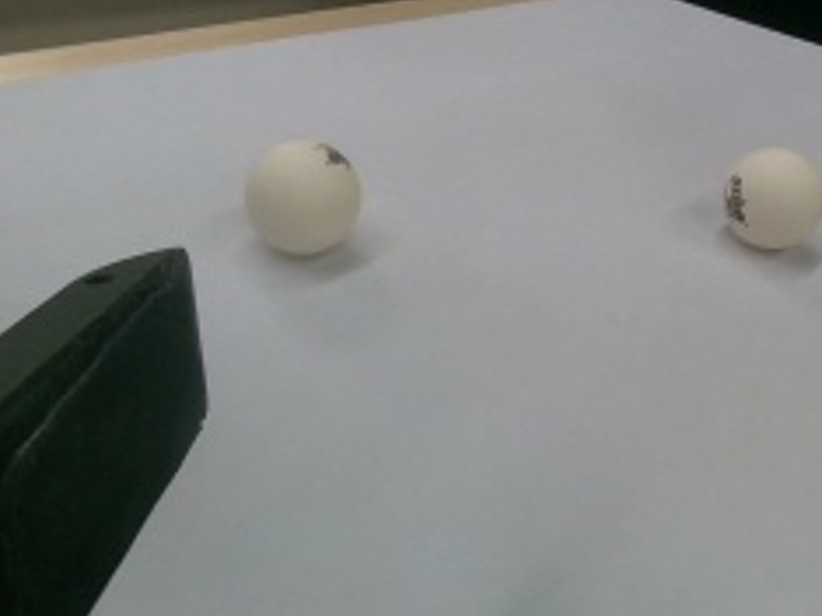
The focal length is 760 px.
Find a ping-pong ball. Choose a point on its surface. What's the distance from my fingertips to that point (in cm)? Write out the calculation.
Where the fingertips would meet: pixel (547, 278), depth ≈ 11.4 cm
Ping-pong ball: pixel (299, 183), depth ≈ 24.9 cm
Ahead = object depth − fingertip depth = 24.9 − 11.4 = 13.5 cm
Right of the fingertips ≈ -7.0 cm
Down from the fingertips ≈ -2.2 cm
Total distance = √(ahead² + right² + down²) = √(13.5² + (-7.0)² + (-2.2)²) = 15.4 cm
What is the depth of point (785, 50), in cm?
55.4
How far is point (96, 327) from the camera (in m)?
0.067
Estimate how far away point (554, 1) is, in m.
0.610
